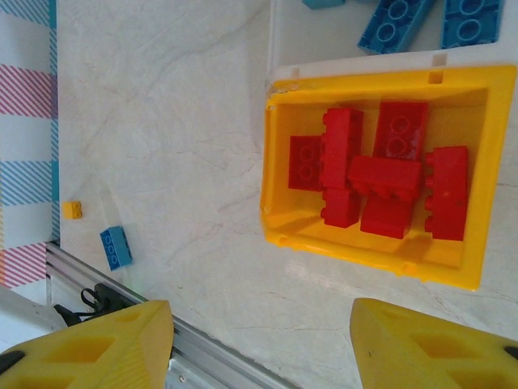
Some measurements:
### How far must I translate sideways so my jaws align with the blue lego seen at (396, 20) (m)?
Right by 0.102m

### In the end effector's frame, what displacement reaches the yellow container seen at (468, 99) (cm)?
Right by 13.0cm, up by 4.0cm, forward by 13.5cm

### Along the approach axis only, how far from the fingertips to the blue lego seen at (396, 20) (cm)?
About 19.7cm

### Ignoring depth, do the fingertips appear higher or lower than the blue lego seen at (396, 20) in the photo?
Lower

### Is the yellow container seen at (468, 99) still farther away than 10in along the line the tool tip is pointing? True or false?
False

